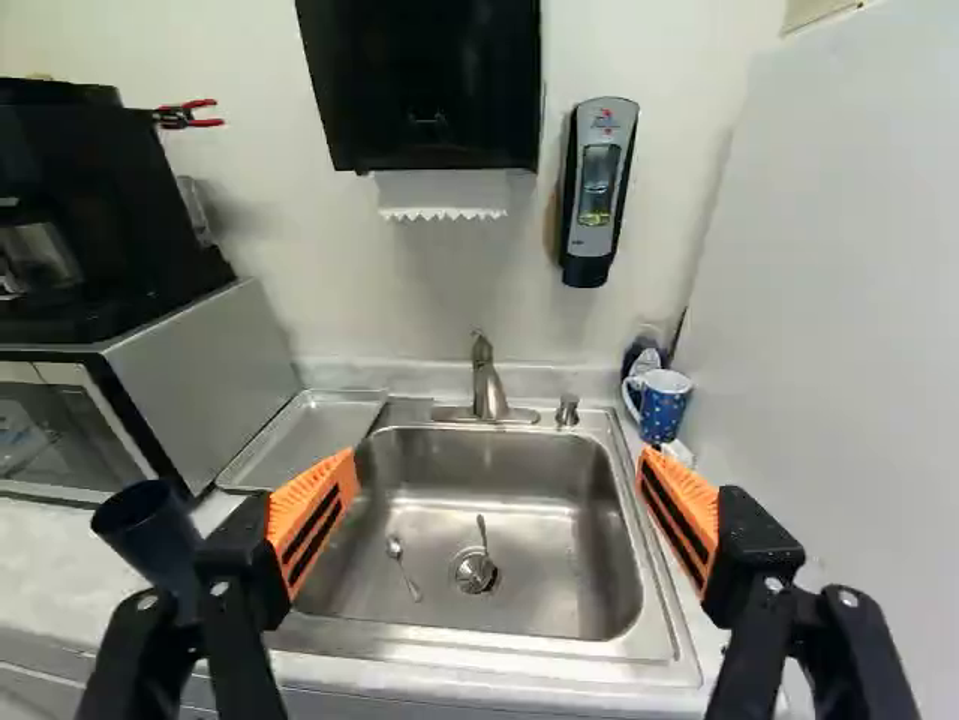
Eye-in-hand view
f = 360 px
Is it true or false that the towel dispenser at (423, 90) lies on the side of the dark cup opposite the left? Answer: True
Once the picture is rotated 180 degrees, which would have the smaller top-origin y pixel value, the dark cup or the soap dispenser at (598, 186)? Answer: The dark cup
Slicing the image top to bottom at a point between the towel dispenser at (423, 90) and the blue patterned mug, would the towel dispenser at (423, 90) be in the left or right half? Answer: Left
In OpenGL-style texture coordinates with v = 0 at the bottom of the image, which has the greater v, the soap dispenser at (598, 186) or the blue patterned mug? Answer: The soap dispenser
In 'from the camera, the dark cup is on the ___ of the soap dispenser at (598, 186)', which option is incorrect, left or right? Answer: Right
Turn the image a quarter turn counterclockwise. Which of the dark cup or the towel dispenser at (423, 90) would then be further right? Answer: The dark cup
